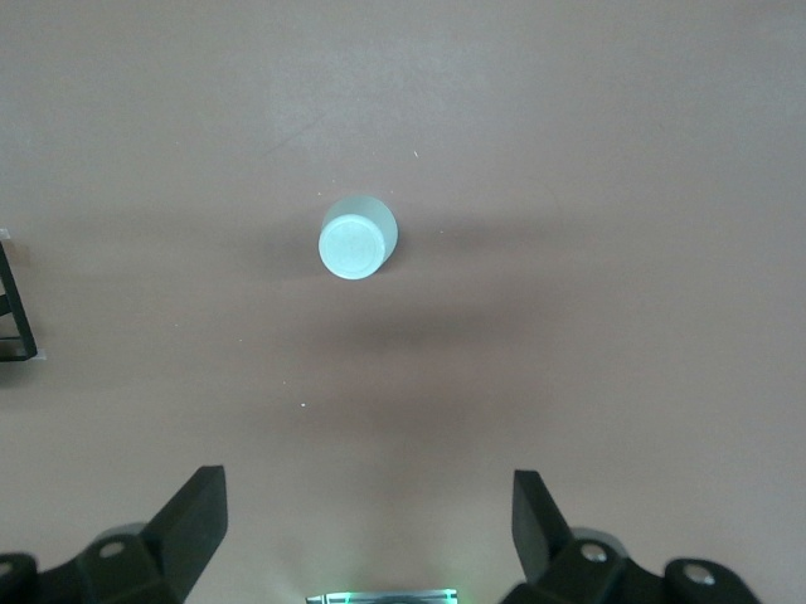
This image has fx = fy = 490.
Q1. how far to strafe and how far to raise or lower to aim at the light blue cup
A1. Jog 2.6 cm left and 9.5 cm up.

